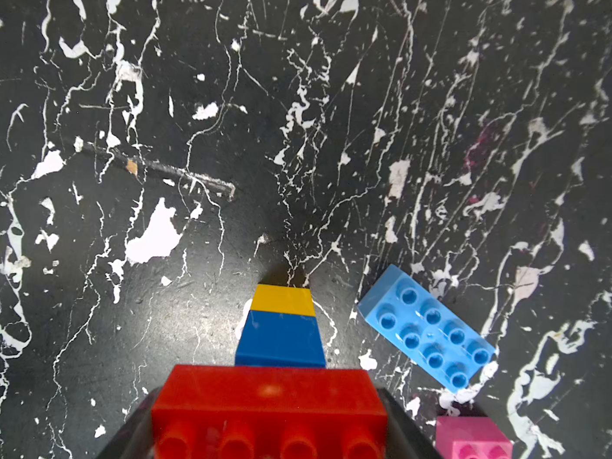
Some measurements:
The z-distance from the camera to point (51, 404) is 17.4 cm.
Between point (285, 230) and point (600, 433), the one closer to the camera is point (285, 230).
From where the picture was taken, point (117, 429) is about 17.8 cm away.
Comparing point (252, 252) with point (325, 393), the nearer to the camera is point (325, 393).
